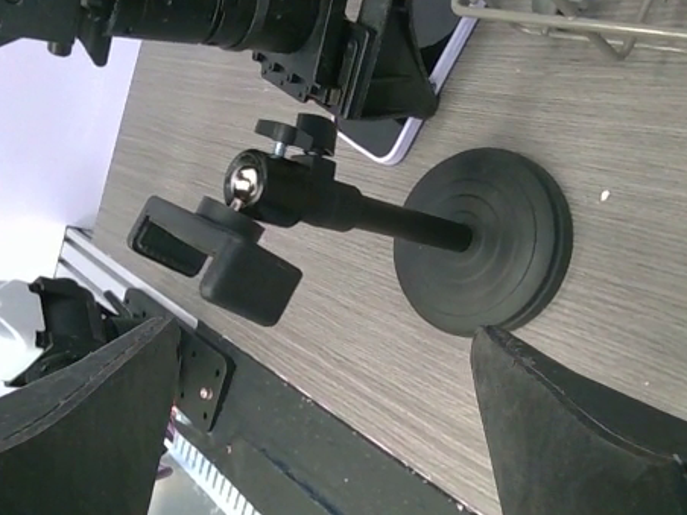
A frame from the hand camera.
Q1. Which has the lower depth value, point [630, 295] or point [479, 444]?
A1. That would be point [630, 295].

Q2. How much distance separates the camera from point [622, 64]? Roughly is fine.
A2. I'd estimate 31 centimetres.

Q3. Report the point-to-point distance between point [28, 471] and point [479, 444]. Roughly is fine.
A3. Estimated: 30 centimetres.

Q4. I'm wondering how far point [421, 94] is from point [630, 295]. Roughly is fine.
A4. approx 17 centimetres

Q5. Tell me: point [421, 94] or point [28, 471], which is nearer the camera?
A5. It looks like point [28, 471] is nearer.

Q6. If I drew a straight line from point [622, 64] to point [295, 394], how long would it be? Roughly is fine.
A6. Approximately 30 centimetres.

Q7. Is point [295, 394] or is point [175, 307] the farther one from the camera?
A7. It's point [175, 307].

